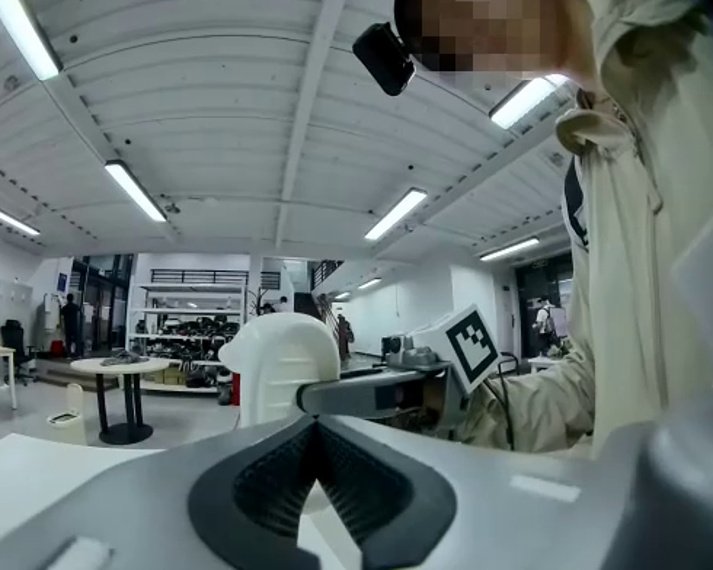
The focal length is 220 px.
Looking through the camera, pixel <411, 227> is about three hundred seventeen centimetres away.
The depth of pixel <325, 282> is four hundred fifty-three centimetres.
From the lens, pixel <157, 292> is about two hundred sixty-four centimetres away.
The estimated distance from pixel <157, 292> to pixel <325, 282> is three hundred ten centimetres.
The estimated depth of pixel <198, 240> from the camera is three hundred twenty-eight centimetres.
Along the camera's viewing axis, pixel <345, 253> is four hundred thirteen centimetres out.
The camera's distance to pixel <306, 199> comes out to two hundred sixty-seven centimetres.
